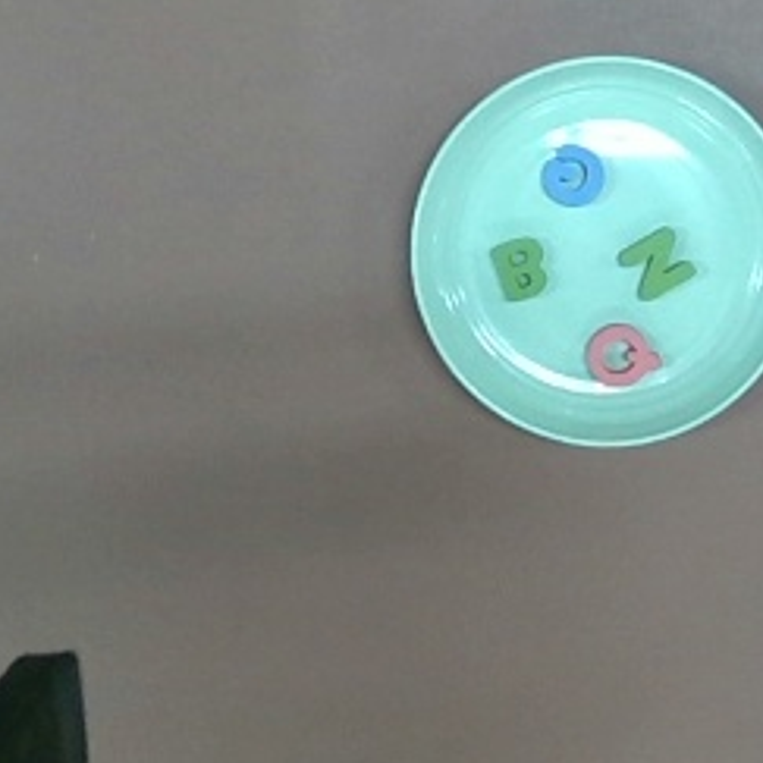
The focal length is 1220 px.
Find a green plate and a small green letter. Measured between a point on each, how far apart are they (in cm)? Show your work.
Green plate: at (610, 246), depth ~ 63.3 cm
Small green letter: at (519, 262), depth ~ 63.4 cm
Offset across the image ~ 4.8 cm
Depth offset = 63.4 - 63.3 = 0.1 cm
Straight-line distance = sqrt(offset across the image**2 + depth offset**2) = sqrt(4.8**2 + 0.1**2) = 4.8 cm
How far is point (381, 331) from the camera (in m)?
0.645
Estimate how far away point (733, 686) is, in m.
0.651
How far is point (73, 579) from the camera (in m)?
0.661
